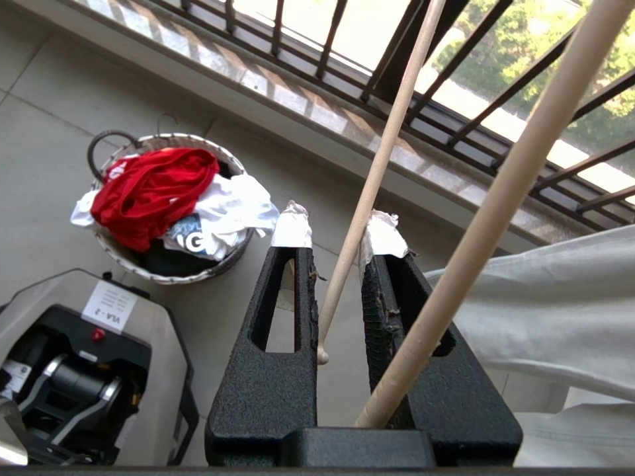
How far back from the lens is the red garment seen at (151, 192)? 90.9 centimetres
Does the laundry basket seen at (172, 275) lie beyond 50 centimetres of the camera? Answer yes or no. Yes
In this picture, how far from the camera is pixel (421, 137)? 113.9 centimetres
